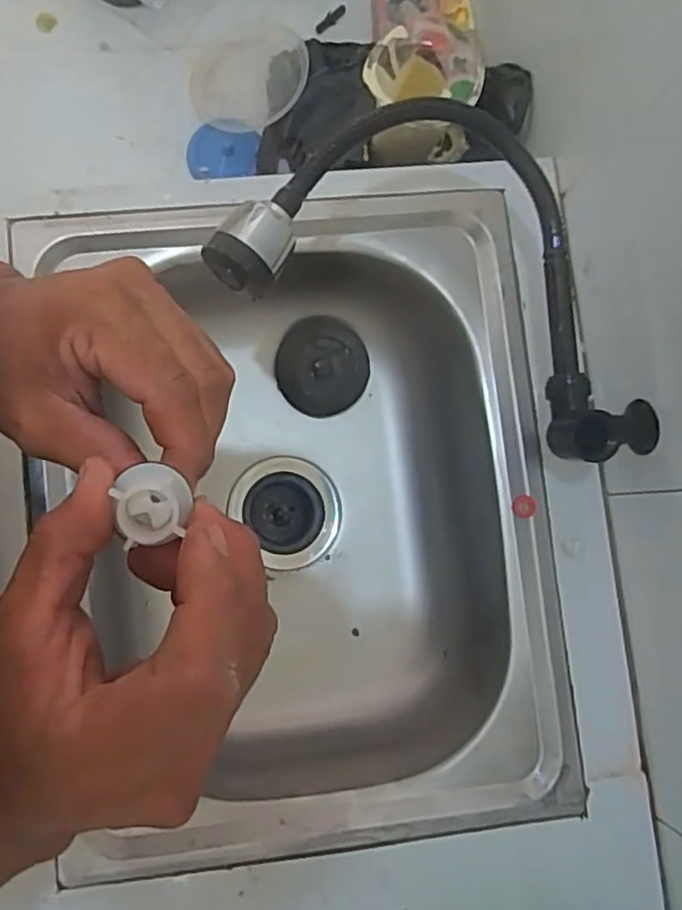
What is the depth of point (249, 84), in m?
0.652
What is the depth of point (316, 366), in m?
0.645
